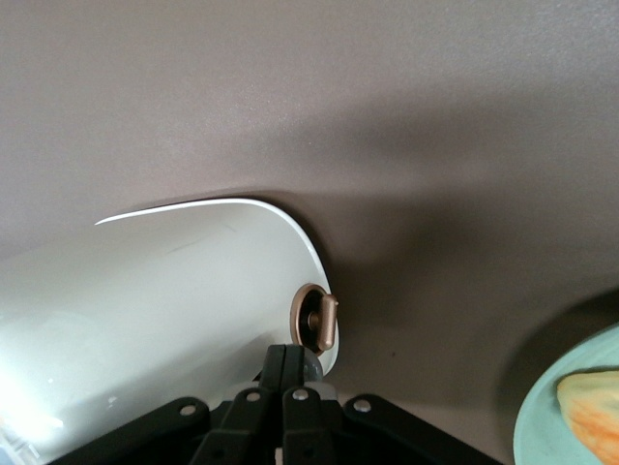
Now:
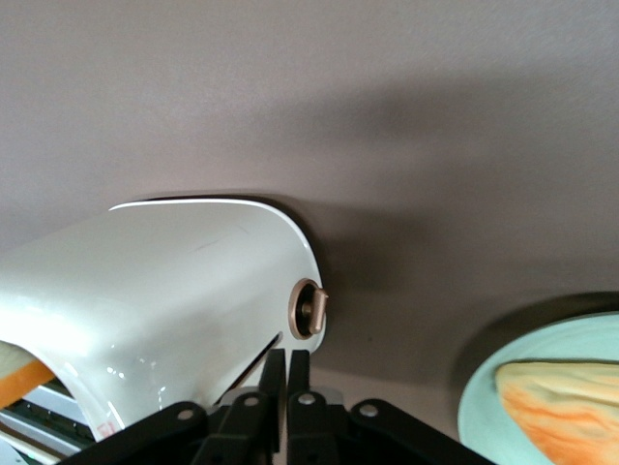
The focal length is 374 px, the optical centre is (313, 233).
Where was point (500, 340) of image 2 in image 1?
[557, 345]
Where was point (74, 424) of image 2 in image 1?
out of view
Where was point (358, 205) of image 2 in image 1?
[366, 192]
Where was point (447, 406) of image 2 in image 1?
[496, 429]
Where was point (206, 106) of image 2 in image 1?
[187, 97]
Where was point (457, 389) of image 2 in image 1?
[510, 410]
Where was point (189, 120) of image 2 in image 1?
[170, 117]
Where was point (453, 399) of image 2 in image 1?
[504, 421]
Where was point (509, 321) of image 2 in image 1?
[567, 319]
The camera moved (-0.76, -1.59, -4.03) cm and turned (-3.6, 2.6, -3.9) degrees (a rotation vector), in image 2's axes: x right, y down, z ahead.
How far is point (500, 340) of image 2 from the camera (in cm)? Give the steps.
In image 1: (557, 345)
Lens distortion: small
With the camera's turn undone = (557, 345) rotated by (3.6, -2.6, 3.9) degrees = (523, 332)
Parallax in x = 523 - 500 = 23 px
Pixels from centre = 523 - 313 = 210 px
Depth = (focal length * move right - pixels from centre * move ahead) / parallax = (374 * (-0.76) - 210 * (-4.03)) / 23 = (-284.24 - (-846.3)) / 23 = 562.06 / 23 = 24.4 cm
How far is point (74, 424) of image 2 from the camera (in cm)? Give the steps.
In image 1: out of view, so can't triangulate
Depth by eye ~ 21.8 cm
